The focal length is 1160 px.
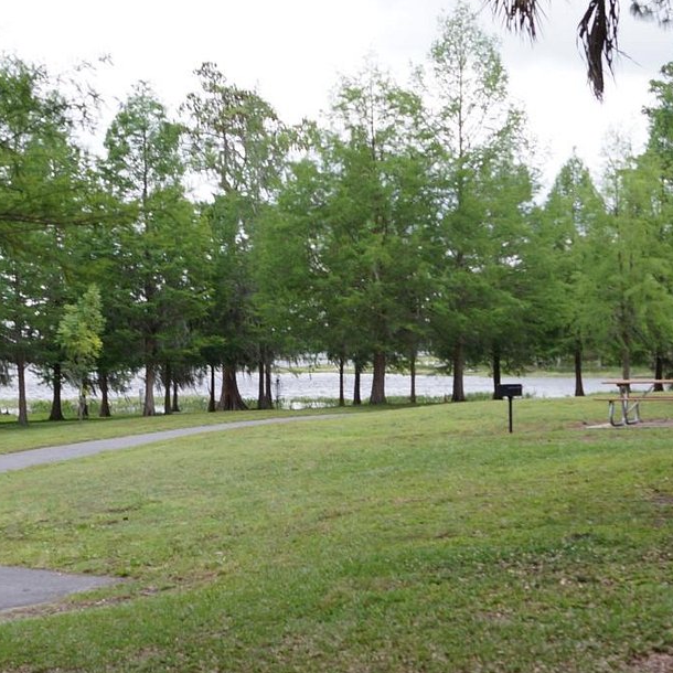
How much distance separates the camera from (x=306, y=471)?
59.9 ft

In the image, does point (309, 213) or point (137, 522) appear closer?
point (137, 522)

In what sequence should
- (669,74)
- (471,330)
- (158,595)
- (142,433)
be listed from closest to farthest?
1. (158,595)
2. (142,433)
3. (471,330)
4. (669,74)

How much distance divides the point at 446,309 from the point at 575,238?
7.97 metres

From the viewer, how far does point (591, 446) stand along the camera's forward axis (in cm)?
1806

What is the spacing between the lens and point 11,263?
8.77 metres

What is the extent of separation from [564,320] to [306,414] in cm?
1186

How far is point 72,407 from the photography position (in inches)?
2340

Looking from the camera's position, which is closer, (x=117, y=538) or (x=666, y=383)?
(x=117, y=538)

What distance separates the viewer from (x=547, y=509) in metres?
12.3

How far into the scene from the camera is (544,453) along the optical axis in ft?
57.3

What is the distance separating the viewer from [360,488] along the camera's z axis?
1574cm

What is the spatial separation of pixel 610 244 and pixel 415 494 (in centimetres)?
3082

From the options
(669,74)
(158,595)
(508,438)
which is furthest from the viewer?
(669,74)

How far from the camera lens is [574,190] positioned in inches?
1895

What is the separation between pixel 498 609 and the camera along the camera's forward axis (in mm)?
8208

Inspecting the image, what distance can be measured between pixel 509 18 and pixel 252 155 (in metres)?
42.0

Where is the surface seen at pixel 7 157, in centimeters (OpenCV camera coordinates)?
(-187, -102, 661)

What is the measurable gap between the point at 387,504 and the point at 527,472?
2438 millimetres

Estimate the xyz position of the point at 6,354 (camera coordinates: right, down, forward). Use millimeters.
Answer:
(-12353, 688, 43021)

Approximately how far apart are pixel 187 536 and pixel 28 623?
4568 mm

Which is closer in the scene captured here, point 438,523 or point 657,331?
point 438,523

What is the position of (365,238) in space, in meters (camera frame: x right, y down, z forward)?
(1.06, -3.55, 42.91)
